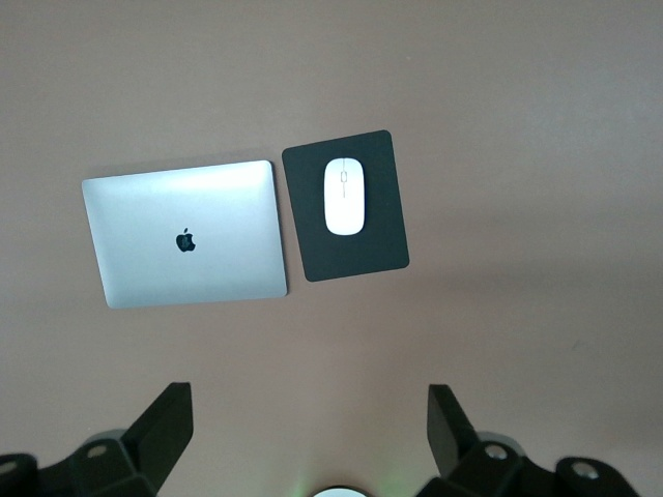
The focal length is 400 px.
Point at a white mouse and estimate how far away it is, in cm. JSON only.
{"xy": [344, 173], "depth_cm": 58.1}
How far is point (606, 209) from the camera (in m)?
0.584
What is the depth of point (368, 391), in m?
0.662
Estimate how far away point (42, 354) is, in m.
0.685
